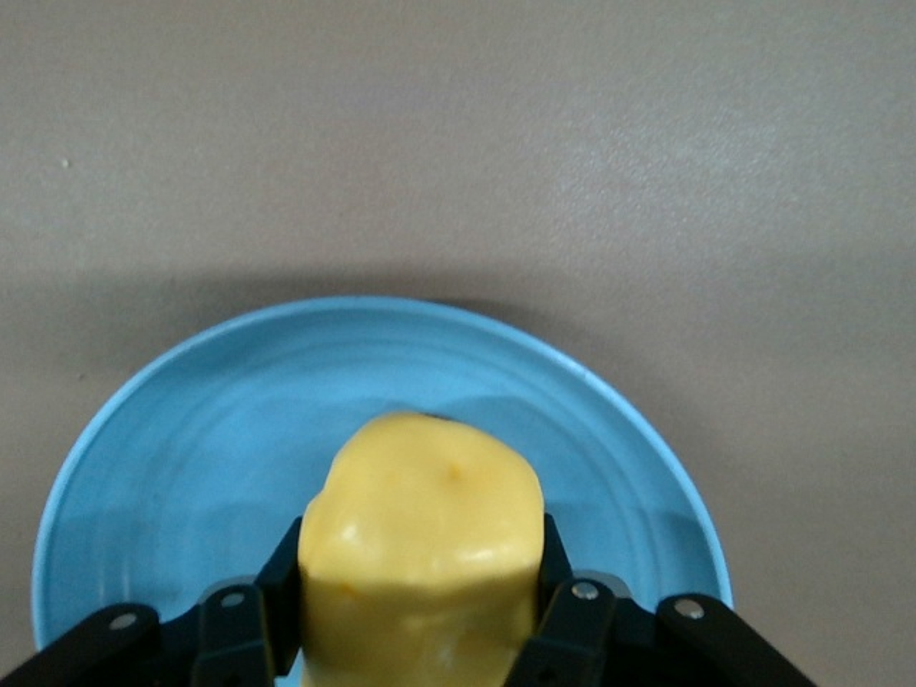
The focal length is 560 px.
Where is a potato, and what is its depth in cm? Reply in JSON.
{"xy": [424, 550], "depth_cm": 11.7}
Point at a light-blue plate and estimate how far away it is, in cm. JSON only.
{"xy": [186, 430], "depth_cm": 15.9}
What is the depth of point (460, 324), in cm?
14.5
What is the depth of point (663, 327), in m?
0.158
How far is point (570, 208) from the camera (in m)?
0.154
